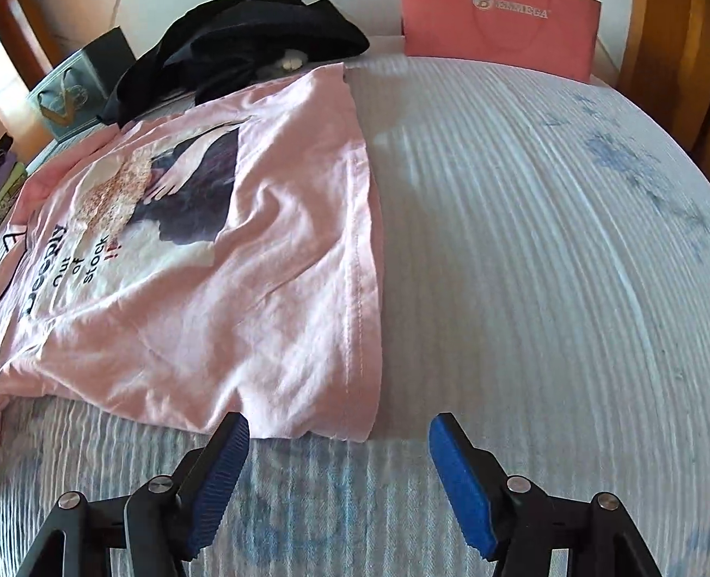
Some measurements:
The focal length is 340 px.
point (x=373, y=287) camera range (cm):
15.8
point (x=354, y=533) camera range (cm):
11.4
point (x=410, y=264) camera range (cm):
18.6
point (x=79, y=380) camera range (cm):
15.7
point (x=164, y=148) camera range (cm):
29.5
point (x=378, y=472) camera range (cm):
12.8
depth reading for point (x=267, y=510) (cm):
12.3
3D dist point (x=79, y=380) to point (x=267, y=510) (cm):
15.0
